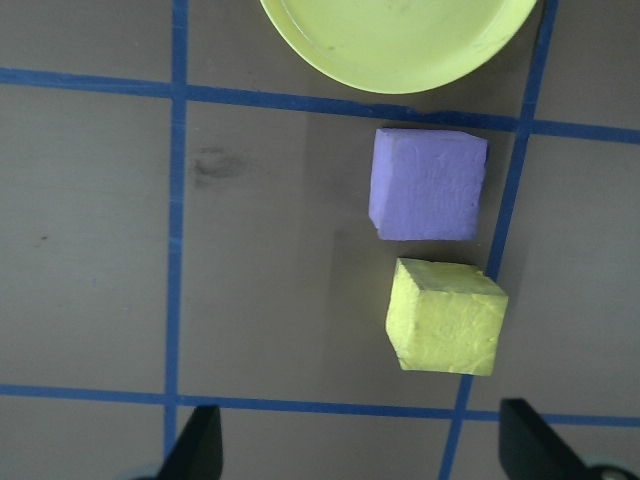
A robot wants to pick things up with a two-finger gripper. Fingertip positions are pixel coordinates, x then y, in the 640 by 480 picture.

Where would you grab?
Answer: [[402, 242], [434, 119]]

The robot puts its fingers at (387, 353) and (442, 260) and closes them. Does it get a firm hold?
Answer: Yes

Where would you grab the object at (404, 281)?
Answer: [[380, 326], [502, 285]]

